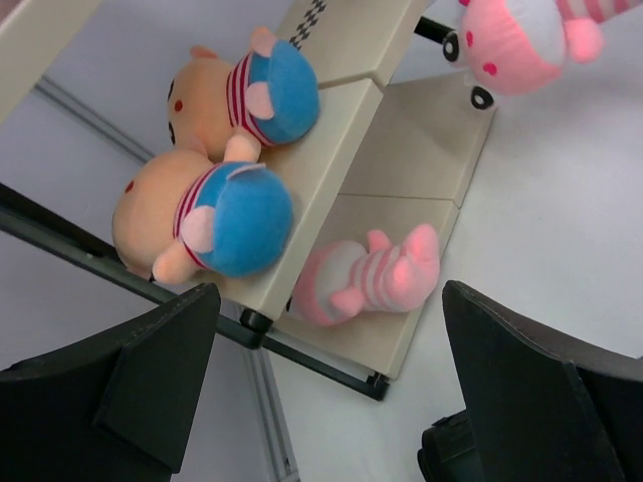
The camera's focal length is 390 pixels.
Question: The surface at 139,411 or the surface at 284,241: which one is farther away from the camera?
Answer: The surface at 284,241 is more distant.

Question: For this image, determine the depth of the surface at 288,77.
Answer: It's about 13.3 inches away.

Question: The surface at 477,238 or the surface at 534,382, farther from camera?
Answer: The more distant is the surface at 477,238.

